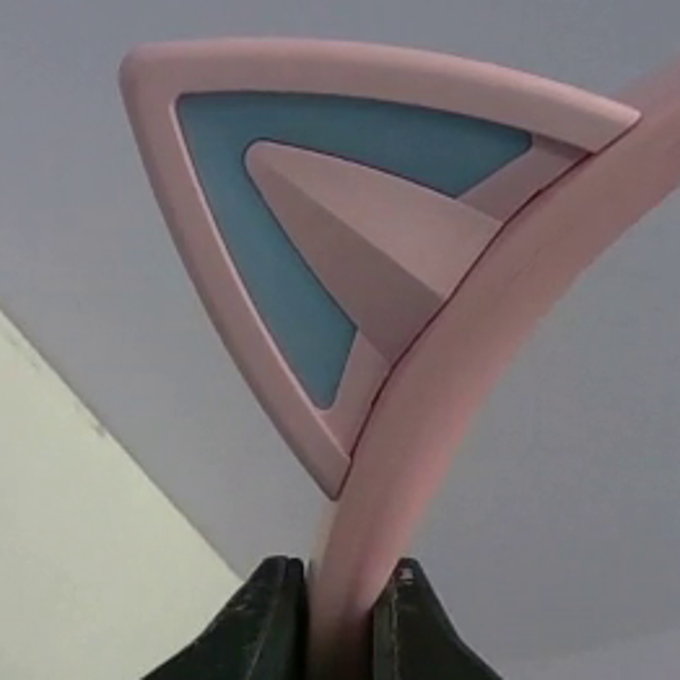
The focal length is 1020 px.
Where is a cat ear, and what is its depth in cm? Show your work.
Location: (320, 224)
Opposite edges: (162, 45), (455, 281)
Span in pixels = √((455 - 162)² + (281 - 45)²) = 376 px
True span ≈ 4.0 cm
Distance = focal length × true span / span in pixels = 1020 × 4.0 / 376 = 10.9 cm
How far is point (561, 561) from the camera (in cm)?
102.2
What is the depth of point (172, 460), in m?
0.954
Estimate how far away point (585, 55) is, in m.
0.655
